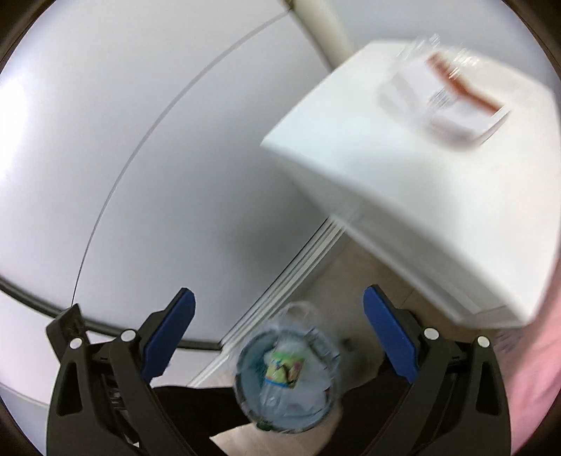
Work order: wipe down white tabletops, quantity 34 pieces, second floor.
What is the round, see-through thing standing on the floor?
A clear bin with some items inside.
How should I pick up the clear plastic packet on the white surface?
Pinch it gently by an edge.
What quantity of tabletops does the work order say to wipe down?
The work order says to wipe down 34 pieces.
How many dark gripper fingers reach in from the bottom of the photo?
Two dark gripper fingers reach in.
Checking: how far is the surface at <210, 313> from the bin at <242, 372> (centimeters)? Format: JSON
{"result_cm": 25.9}
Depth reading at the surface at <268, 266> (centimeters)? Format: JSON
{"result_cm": 67.9}
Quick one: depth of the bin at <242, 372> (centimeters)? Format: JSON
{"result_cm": 44.6}
